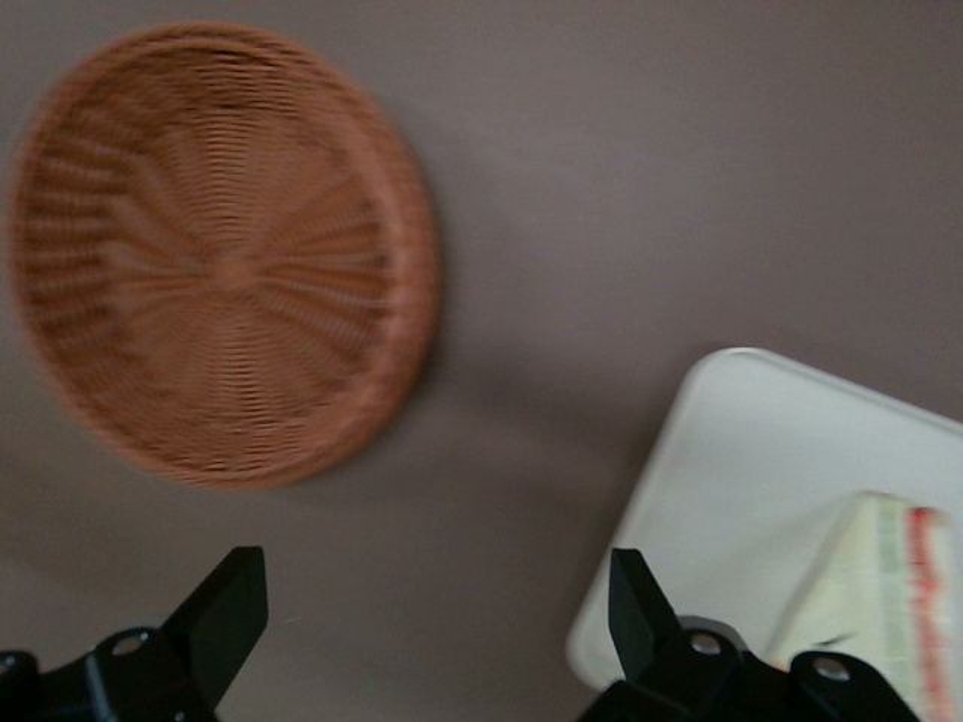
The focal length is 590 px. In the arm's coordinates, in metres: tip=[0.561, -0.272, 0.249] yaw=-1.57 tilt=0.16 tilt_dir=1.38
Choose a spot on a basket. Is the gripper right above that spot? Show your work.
Basket: at (226, 259)
Going straight down, the gripper lands at: (523, 395)
Error right in the picture ≈ -0.209 m
Error up in the picture ≈ 0.097 m
Picture right, in the arm's axes = (cos(yaw), sin(yaw)) = (cos(-1.57), sin(-1.57)) = (0.001, -1.000)
Picture up, in the arm's axes = (-sin(yaw), cos(yaw)) = (1.000, 0.001)
Move = error right × picture right + error up × picture up = -0.209 × (0.001, -1.000) + 0.097 × (1.000, 0.001) = (0.097, 0.209) m
Target = tip + move = (0.561, -0.272) + (0.097, 0.209) = (0.658, -0.063) m
Length of the move = √(0.097² + 0.209²) = 0.230 m
Lined up (within 0.02 m)? 0.230 ≥ 0.02, so no
